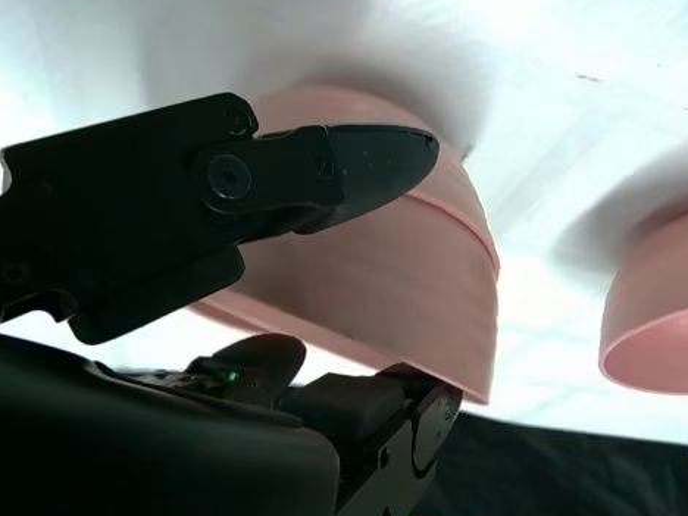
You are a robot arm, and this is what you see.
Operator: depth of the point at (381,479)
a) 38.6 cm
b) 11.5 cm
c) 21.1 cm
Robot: b) 11.5 cm
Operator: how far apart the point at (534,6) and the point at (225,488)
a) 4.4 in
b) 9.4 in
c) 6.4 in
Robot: c) 6.4 in
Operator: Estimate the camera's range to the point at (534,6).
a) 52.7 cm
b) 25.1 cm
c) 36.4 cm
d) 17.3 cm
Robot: d) 17.3 cm
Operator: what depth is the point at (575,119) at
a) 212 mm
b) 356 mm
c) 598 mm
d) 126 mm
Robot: a) 212 mm
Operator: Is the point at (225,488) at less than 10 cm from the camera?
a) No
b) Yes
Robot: b) Yes
